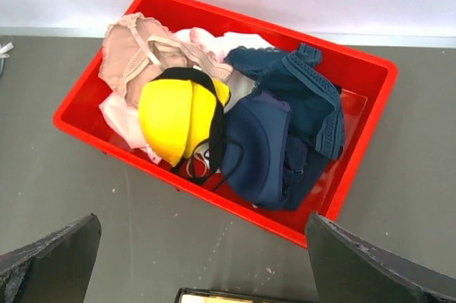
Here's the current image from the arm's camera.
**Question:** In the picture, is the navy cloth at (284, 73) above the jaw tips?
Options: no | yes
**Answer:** yes

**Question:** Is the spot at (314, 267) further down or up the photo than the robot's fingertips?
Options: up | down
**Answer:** down

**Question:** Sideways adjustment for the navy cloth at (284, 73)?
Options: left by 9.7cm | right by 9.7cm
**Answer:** right by 9.7cm

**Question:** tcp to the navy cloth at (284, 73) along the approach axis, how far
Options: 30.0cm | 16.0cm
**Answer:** 30.0cm

